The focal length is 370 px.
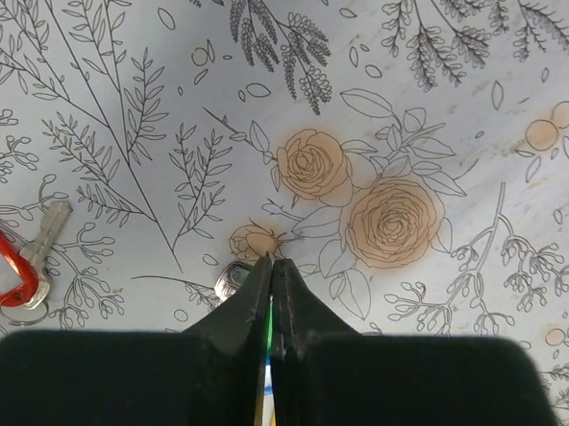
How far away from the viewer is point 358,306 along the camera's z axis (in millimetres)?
163

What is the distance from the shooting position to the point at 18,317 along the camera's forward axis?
0.16 m

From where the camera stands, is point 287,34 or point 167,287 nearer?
point 287,34

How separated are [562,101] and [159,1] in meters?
0.15

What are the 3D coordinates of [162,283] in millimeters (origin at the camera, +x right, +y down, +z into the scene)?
(-52, 30, 159)

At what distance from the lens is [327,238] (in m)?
0.15

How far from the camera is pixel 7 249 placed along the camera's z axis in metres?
0.15

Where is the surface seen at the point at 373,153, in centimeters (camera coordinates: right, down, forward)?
(3.4, -2.3, 14.4)

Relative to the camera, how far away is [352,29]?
5.18 inches

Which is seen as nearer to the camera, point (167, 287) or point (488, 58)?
point (488, 58)

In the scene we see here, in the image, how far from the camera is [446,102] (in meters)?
0.14

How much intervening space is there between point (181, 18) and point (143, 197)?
6.7 centimetres

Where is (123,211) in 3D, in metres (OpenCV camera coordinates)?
(-0.065, -0.001, 0.149)

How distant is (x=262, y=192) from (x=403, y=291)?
0.07m

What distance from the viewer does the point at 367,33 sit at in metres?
0.13

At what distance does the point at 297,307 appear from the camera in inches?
3.65

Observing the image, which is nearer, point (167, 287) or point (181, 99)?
point (181, 99)

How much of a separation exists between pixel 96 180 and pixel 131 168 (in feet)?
0.05

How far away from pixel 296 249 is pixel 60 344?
125mm

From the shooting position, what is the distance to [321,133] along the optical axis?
5.57 inches

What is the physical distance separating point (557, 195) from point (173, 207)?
0.15m
